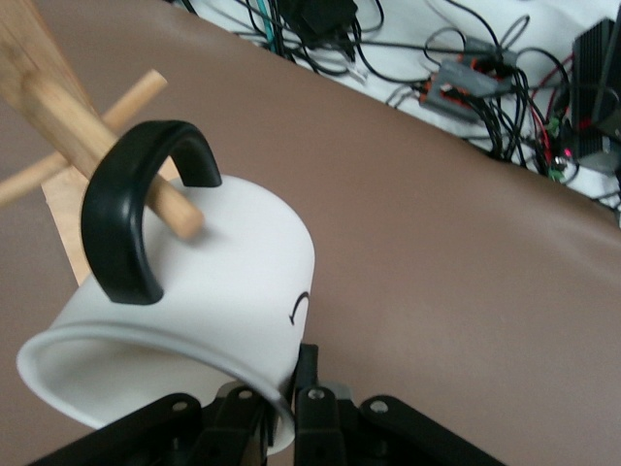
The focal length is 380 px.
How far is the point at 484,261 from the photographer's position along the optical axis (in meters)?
0.54

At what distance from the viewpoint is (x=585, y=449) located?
531mm

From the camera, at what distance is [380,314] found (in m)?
0.48

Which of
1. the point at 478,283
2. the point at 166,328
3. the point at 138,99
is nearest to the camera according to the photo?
the point at 166,328

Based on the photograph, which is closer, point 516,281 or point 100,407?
point 100,407

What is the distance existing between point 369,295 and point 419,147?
8.90 inches

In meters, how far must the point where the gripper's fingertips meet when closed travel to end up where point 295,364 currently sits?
0.03

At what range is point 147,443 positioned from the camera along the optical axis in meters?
0.10

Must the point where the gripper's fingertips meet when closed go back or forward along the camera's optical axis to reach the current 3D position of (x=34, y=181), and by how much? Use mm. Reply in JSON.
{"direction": "forward", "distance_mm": 32}

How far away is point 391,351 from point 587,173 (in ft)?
1.54

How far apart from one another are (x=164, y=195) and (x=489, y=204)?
1.769 feet

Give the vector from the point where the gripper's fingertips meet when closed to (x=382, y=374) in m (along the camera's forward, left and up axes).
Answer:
(0.302, -0.096, -0.108)

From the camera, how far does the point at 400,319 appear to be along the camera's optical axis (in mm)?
485

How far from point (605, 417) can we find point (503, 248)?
0.959ft

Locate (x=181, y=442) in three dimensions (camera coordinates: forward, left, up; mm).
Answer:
(106, 38, -58)

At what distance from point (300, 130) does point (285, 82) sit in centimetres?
6.9

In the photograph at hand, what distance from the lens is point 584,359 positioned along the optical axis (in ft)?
1.83

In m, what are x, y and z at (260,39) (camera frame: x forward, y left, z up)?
(0.504, 0.072, 0.267)

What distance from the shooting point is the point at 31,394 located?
1.191ft

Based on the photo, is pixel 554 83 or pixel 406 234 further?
pixel 554 83

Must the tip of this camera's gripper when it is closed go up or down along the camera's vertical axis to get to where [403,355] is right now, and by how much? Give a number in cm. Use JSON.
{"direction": "down", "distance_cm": 8.9}

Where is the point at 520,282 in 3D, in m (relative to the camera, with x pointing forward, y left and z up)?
(0.547, -0.303, -0.066)

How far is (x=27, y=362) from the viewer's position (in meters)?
0.12

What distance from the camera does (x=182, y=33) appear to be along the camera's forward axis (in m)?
0.47

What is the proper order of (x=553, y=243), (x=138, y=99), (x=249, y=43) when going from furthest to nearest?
(x=553, y=243) → (x=249, y=43) → (x=138, y=99)

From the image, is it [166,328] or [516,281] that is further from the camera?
[516,281]

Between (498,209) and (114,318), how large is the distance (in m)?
0.56
